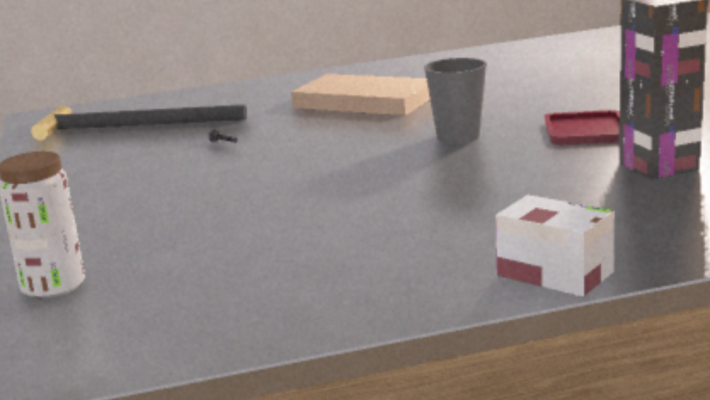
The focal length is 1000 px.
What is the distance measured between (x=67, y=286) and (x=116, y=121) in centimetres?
62.4

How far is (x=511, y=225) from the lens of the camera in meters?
0.963

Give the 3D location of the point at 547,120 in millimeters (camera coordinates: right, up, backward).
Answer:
(269, 113, -1425)

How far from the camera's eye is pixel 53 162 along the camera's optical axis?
98.7 cm

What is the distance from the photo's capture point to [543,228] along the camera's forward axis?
0.941 meters

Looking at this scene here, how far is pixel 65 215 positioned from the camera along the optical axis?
1004mm

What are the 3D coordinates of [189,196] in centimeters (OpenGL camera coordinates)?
(-21.1, 0.4, -127.6)

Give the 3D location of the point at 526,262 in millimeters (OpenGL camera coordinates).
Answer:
(163, -60, -966)

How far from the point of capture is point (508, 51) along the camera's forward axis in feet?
6.183

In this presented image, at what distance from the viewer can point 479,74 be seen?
1.359 meters

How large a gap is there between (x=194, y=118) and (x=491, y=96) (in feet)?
1.549

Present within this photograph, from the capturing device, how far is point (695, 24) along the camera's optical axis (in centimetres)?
115.9

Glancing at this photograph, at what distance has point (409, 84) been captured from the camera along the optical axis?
160.9cm

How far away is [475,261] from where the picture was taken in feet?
3.379
